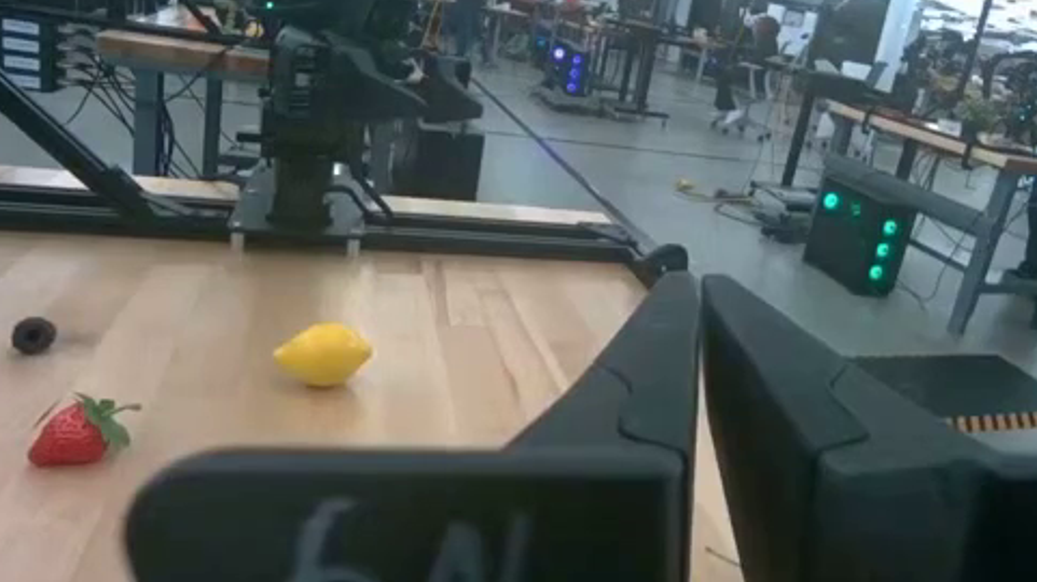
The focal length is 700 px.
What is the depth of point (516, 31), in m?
5.617
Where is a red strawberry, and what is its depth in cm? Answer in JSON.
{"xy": [85, 430], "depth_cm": 37.7}
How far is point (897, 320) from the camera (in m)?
3.418
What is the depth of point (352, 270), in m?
0.700
